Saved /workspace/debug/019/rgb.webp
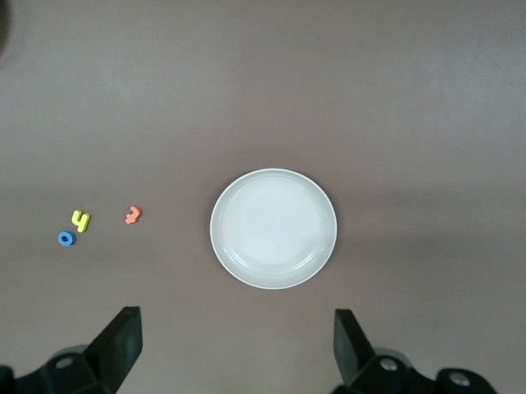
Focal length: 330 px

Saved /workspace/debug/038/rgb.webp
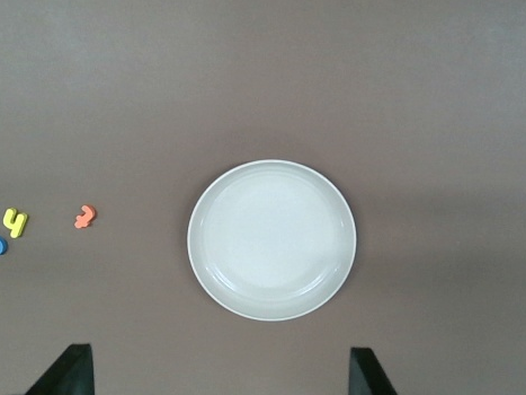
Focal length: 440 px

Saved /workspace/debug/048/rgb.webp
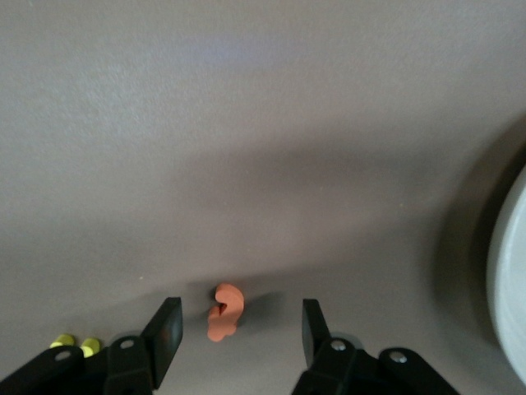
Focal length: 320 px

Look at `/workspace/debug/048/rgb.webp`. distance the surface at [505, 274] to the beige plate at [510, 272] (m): 0.01
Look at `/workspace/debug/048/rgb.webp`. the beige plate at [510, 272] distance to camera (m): 0.15
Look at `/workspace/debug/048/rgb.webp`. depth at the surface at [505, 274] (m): 0.15
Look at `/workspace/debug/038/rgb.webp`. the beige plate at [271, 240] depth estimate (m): 0.53
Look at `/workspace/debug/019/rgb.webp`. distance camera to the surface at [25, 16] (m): 0.48
